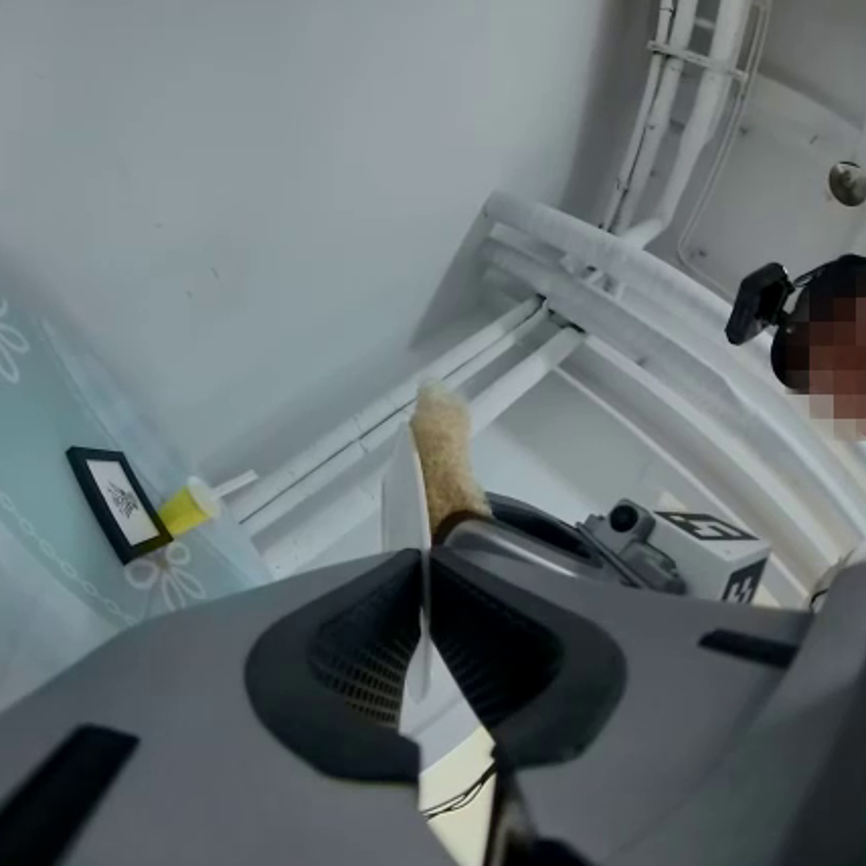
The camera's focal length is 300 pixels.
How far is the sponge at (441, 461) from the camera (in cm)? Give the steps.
Real span ~ 2.1 cm
Endpoints: (421, 466), (470, 455)
Span in pixels = sqrt((470 - 421)**2 + (466 - 455)**2) = 50 px
Distance from the camera = focal length * real span / span in pixels = 300 * 2.1 / 50 = 12.6 cm
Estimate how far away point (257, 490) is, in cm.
73.8
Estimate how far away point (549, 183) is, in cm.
116.1
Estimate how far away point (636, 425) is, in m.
1.041
